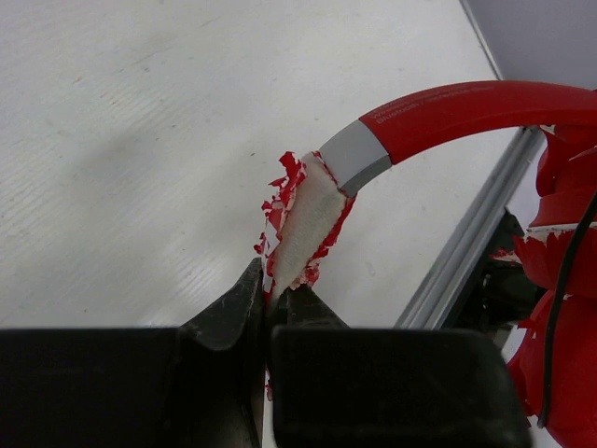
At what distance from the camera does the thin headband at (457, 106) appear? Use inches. 3.7 in
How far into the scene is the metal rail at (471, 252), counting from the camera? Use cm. 39.7 cm
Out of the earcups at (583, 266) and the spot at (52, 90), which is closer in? the earcups at (583, 266)
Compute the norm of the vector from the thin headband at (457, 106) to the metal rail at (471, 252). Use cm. 34.5 cm
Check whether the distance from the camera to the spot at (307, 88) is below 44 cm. yes
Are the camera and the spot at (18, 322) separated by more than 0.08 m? yes
